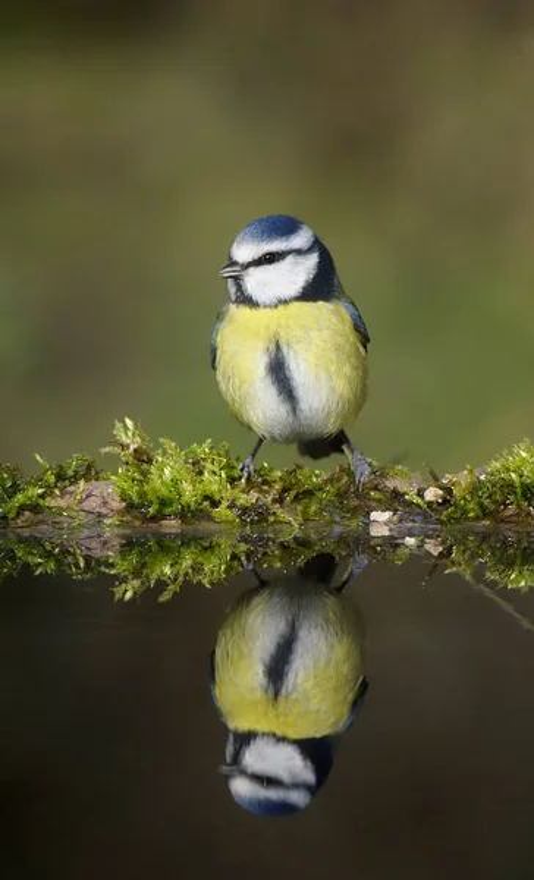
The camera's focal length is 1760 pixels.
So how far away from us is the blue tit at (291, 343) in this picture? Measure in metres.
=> Approximately 0.576 metres.
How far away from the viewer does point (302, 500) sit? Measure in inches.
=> Approximately 21.3 inches.
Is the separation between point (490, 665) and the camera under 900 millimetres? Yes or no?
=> Yes.
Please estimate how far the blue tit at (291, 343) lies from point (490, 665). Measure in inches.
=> Approximately 8.4 inches.
